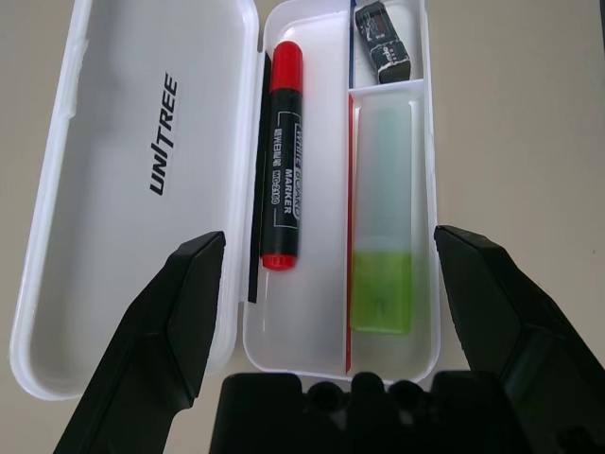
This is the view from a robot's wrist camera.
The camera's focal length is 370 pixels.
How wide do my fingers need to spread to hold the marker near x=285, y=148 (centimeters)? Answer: ~1.8 centimetres
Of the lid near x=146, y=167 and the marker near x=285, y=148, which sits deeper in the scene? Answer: the marker
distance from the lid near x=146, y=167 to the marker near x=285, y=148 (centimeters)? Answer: ~6.7 centimetres
